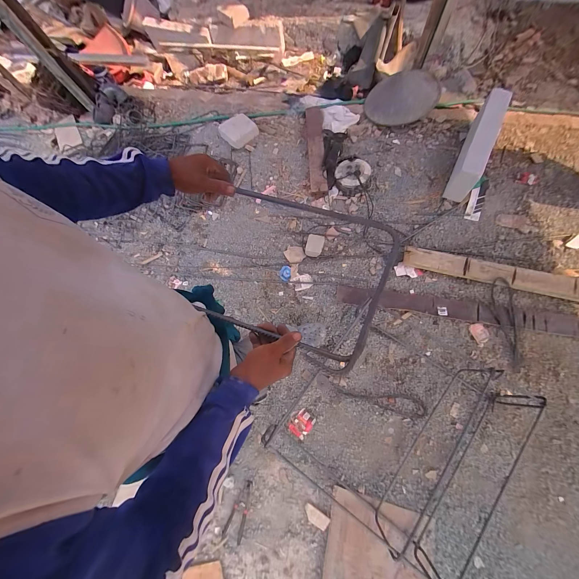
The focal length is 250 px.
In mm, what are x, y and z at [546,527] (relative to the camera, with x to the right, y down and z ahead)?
(967, 897, 952)

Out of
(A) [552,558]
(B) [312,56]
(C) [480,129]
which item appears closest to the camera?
(A) [552,558]

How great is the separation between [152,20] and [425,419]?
3.12 meters

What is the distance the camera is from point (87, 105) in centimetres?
170.4

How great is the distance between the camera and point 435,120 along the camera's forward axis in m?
1.69

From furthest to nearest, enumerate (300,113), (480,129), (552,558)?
(300,113)
(480,129)
(552,558)

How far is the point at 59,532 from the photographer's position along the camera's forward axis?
13.3 cm

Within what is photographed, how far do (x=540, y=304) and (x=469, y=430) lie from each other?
0.70m

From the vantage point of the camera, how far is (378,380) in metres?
1.19

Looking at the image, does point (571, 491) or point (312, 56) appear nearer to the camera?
point (571, 491)

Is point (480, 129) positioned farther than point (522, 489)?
Yes

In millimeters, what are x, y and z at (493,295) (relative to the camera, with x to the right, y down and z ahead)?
(1004, 31, 1243)

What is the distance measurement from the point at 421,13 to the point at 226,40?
1478mm

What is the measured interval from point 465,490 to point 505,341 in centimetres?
65.8

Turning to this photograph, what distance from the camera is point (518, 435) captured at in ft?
3.44

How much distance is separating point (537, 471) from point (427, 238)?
1099 mm

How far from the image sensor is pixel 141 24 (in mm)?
1866

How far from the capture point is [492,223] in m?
1.39

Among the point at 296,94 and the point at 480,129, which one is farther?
the point at 296,94

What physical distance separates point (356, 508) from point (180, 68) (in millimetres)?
2940

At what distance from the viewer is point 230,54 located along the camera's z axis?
6.254ft

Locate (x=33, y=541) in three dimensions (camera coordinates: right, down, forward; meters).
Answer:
(-0.124, 0.122, 0.122)

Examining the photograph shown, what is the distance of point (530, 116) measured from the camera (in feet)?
5.39
